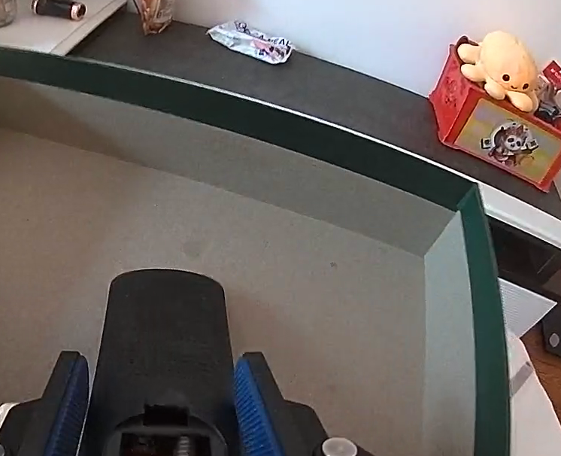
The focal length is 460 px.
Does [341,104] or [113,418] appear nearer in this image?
[113,418]

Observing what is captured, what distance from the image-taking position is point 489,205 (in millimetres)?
889

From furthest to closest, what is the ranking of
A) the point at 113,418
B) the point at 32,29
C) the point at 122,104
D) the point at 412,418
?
the point at 32,29, the point at 122,104, the point at 412,418, the point at 113,418

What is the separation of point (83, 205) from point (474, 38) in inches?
42.77

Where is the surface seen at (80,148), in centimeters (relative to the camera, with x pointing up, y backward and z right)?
(4.4, -22.9, -10.5)

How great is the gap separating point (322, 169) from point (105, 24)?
0.980m

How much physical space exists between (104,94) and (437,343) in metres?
0.195

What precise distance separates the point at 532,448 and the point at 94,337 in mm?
215

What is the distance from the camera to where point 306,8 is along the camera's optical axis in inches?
40.37

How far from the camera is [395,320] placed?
0.216m

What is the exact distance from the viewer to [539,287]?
991 mm

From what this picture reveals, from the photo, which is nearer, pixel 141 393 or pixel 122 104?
pixel 141 393

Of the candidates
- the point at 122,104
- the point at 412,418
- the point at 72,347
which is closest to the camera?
the point at 72,347

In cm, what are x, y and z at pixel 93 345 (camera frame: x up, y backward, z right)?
(-4.5, -16.4, -7.1)

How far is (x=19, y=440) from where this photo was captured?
0.226ft

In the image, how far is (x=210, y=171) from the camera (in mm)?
232

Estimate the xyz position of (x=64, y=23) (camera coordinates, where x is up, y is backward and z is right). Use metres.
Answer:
(0.459, -0.867, -0.446)

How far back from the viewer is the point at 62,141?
0.743 ft

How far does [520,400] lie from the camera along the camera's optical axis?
0.676 feet

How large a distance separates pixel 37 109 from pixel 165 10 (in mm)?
898

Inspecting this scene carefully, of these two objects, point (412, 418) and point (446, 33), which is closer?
point (412, 418)

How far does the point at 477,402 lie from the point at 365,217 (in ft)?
0.368

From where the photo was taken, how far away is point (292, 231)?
233 mm
